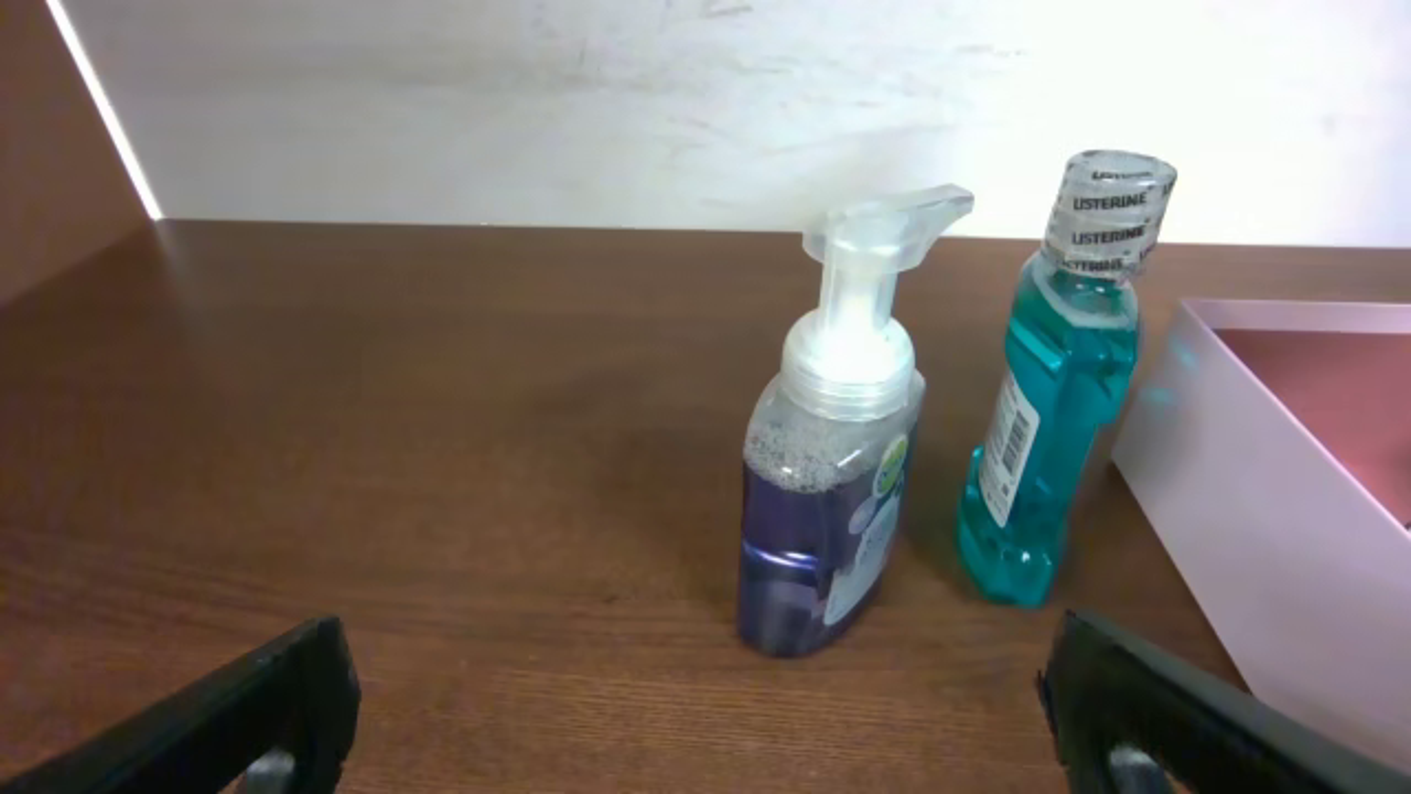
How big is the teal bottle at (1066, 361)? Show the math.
Physical size ≈ 17.2 cm
Edge pixels: (1003, 600), (1122, 153)
Apparent size = √((1122 − 1003)² + (600 − 153)²) = 463 px
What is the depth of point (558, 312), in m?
0.500
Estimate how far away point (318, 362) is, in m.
0.453
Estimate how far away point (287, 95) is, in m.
0.591
